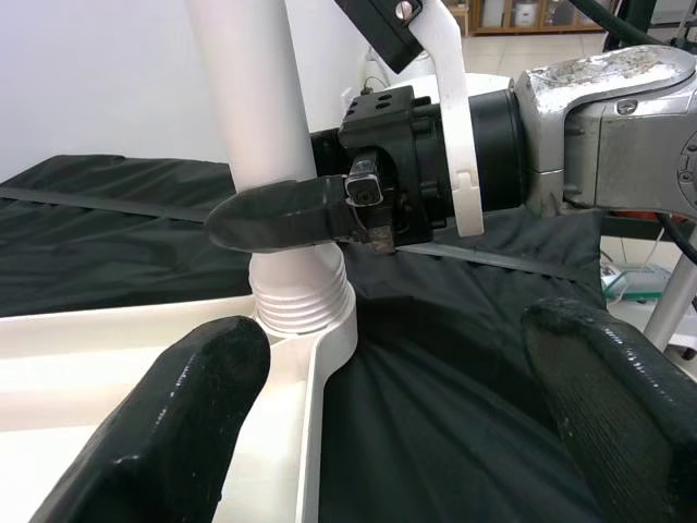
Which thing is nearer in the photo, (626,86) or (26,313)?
(626,86)

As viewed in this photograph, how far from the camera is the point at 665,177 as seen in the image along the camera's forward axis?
146mm

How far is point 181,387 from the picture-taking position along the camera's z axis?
6.9 cm

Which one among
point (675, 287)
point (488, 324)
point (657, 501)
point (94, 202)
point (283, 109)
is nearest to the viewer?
point (657, 501)

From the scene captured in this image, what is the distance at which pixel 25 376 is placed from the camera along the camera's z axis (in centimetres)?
23.6

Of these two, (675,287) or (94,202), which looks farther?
(675,287)

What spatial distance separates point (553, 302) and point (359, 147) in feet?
0.339

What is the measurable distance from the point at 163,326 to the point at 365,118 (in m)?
0.154

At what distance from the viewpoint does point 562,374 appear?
0.086 meters

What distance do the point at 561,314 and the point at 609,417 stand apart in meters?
0.022

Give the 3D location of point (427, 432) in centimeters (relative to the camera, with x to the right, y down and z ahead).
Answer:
(3.7, 8.0, 20.9)

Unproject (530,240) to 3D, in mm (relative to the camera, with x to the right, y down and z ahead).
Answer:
(134, -16, 327)

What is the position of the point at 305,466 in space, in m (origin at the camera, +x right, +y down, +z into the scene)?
(-0.017, 0.078, 0.169)

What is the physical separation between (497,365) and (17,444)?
24.3 cm

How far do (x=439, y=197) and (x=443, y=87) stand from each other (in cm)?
4.1

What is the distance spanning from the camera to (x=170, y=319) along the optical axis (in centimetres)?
23.5

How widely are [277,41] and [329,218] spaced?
0.074m

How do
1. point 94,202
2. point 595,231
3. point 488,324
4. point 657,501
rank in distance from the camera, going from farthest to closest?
point 94,202
point 595,231
point 488,324
point 657,501

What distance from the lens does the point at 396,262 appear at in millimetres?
316

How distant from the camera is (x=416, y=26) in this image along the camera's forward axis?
0.144 meters

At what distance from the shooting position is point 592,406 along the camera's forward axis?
77 millimetres

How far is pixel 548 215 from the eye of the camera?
0.171 m
